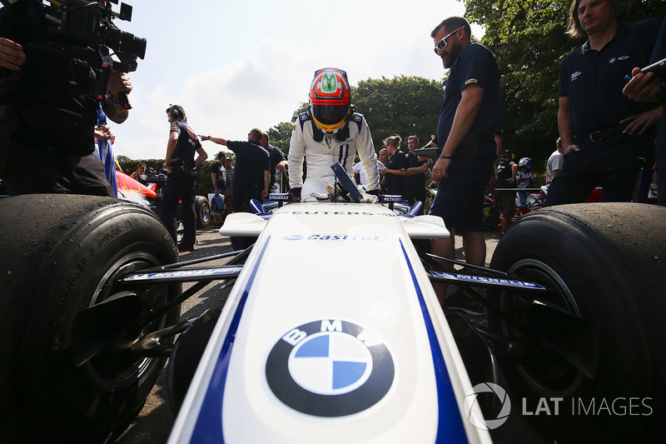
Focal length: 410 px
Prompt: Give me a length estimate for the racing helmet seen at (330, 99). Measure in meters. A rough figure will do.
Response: 0.4

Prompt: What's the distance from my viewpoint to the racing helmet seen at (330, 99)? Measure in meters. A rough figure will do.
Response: 2.3

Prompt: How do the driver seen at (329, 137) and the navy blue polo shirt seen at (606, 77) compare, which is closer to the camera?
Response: navy blue polo shirt

